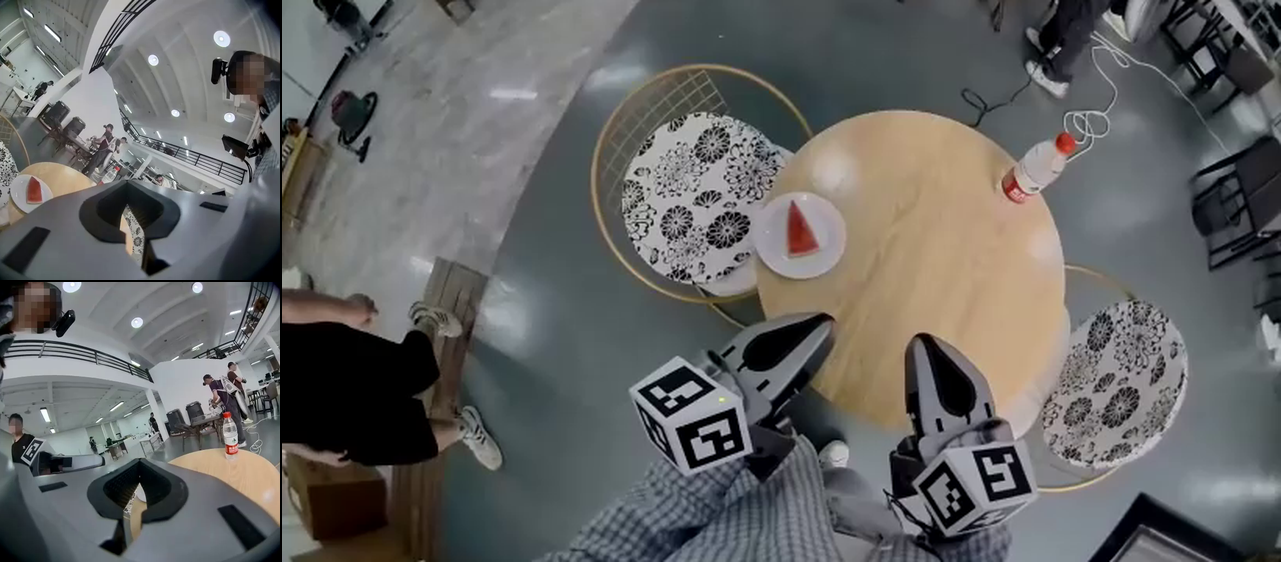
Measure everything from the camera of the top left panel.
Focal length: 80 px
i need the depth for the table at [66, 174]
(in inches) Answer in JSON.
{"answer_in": 12.3}
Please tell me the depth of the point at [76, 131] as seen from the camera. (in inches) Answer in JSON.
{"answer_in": 95.0}
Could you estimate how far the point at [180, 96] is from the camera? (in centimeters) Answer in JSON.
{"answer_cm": 424.7}
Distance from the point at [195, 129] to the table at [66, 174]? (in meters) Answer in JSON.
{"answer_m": 5.915}
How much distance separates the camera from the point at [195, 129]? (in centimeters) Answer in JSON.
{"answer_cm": 474.1}
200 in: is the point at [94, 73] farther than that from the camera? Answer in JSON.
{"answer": false}
